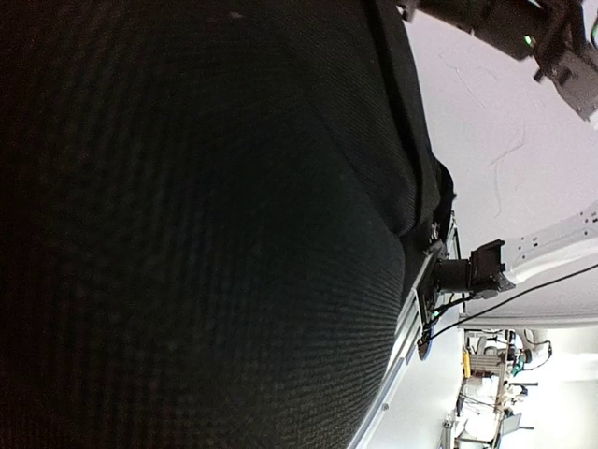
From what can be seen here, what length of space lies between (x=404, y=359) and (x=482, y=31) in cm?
42.3

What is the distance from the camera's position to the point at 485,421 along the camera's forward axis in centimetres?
224.8

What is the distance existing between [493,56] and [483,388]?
11.061ft

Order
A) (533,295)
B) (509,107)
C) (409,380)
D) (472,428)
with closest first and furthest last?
1. (409,380)
2. (509,107)
3. (533,295)
4. (472,428)

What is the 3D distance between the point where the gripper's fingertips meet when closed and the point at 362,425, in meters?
0.314

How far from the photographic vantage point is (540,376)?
2.176 metres

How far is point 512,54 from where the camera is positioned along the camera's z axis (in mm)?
197

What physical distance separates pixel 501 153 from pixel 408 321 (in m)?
0.403

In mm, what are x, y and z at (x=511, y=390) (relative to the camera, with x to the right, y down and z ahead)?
(2026, 1577, 2143)

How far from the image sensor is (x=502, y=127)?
0.531 meters

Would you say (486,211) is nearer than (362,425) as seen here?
No

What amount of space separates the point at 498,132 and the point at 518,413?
9.010ft

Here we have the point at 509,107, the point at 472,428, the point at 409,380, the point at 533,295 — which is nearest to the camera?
the point at 409,380

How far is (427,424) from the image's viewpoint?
53.8cm

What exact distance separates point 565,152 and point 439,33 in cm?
35.3

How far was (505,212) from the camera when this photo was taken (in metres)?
0.592

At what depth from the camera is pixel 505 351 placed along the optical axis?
2526mm

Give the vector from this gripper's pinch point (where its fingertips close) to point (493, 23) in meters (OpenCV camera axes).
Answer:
(0.160, -0.206, 0.090)

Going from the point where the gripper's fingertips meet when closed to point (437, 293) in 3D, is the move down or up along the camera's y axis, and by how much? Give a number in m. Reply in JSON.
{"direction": "down", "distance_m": 0.085}

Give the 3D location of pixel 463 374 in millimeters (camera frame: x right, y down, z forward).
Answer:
(564, 508, 849)

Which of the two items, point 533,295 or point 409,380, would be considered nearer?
point 409,380

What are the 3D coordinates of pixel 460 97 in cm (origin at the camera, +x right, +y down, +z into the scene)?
(34.4, -24.6, 55.5)

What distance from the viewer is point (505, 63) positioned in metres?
0.474

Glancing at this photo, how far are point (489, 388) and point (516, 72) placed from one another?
332.7cm

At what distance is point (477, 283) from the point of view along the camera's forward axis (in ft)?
1.514

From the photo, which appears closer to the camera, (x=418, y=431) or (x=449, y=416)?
(x=418, y=431)
